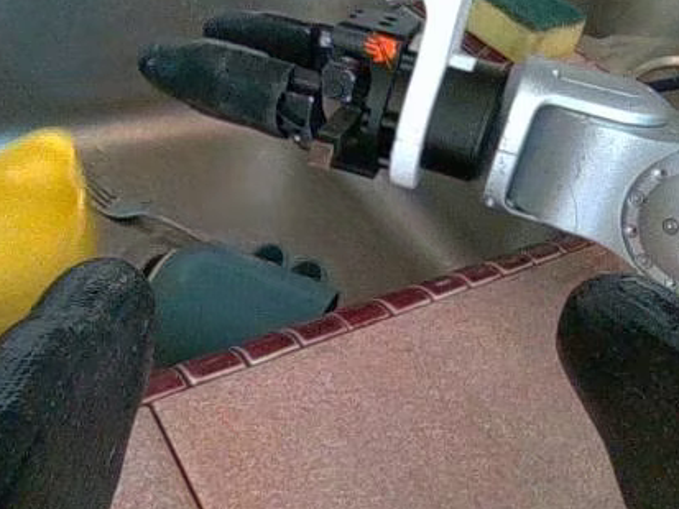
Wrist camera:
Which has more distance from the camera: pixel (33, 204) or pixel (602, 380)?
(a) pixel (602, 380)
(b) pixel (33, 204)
b
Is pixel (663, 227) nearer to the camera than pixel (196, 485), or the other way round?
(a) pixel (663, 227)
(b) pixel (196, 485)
b
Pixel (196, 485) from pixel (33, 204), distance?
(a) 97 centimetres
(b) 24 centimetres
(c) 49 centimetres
b
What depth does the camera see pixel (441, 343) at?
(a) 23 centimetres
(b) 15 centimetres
a
